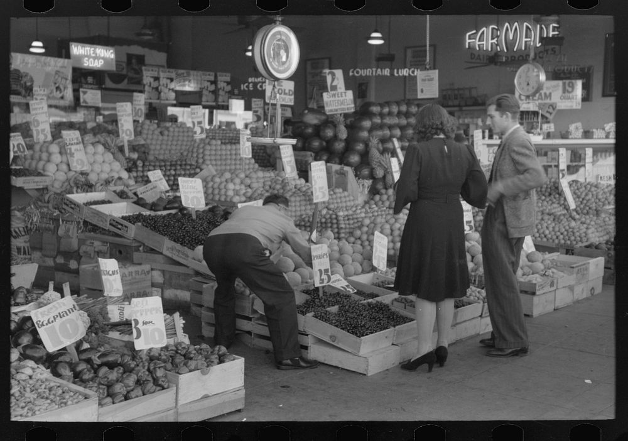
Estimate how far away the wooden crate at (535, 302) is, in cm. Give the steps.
Opposite edges: (521, 303), (555, 303)
Physical size: about 30.6 cm
Size in the image = 555 - 521 = 34 px
Focal length: about 710 px
Distance from the camera = focal length * physical size / size in the image = 710 * 30.6 / 34 = 639.0 cm
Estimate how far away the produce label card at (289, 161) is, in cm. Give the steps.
Opposite edges: (285, 144), (291, 178)
Physical size: about 37.8 cm
Size in the image = sqrt((291 - 285)^2 + (178 - 144)^2) = 35 px
Distance from the camera = focal length * physical size / size in the image = 710 * 37.8 / 35 = 766.8 cm
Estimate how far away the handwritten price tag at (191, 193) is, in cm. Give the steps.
Opposite edges: (195, 177), (195, 209)
Physical size: about 29.8 cm
Size in the image = 209 - 177 = 32 px
Distance from the camera = focal length * physical size / size in the image = 710 * 29.8 / 32 = 661.2 cm
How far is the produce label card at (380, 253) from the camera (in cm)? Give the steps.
Opposite edges: (381, 233), (379, 270)
Physical size: about 29.8 cm
Size in the image = sqrt((381 - 379)^2 + (270 - 233)^2) = 37 px
Distance from the camera = focal length * physical size / size in the image = 710 * 29.8 / 37 = 571.8 cm
